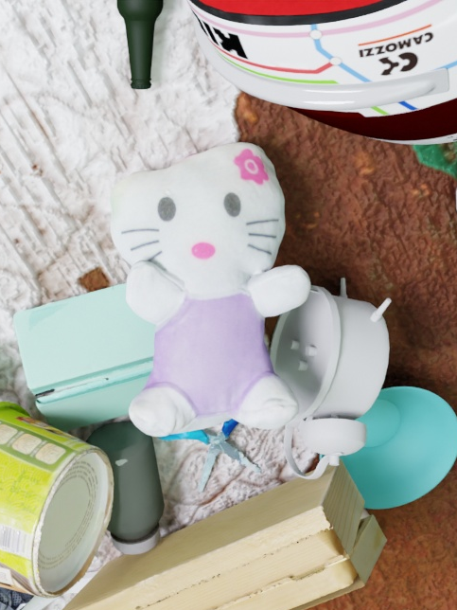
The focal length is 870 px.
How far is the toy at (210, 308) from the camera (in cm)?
62.5
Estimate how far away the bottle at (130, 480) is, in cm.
74.5
